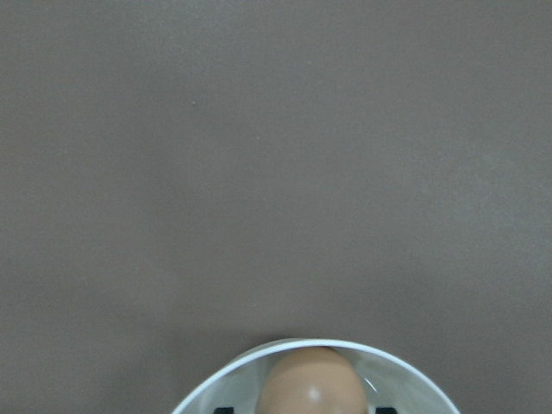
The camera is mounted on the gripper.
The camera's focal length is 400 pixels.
Which of the egg located at <312, 388> and the spot at <512, 145> is at the greater distance from the camera?
Answer:
spot at <512, 145>
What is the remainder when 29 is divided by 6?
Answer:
The remainder is 5.
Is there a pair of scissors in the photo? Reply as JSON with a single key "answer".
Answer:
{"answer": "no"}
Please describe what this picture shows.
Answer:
A smooth, rounded, light brown object that looks like an egg sits in a white bowl-like container at the bottom of the view, on a plain grey-brown surface.
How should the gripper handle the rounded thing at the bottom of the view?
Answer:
Grip it gently and evenly, since it looks like an egg and could crack.
What's the camera depth reading for the spot at <122, 28> in inches? Number only.
Answer:
6.9
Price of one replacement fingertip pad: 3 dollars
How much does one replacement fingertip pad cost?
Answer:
One replacement fingertip pad costs 3 dollars.
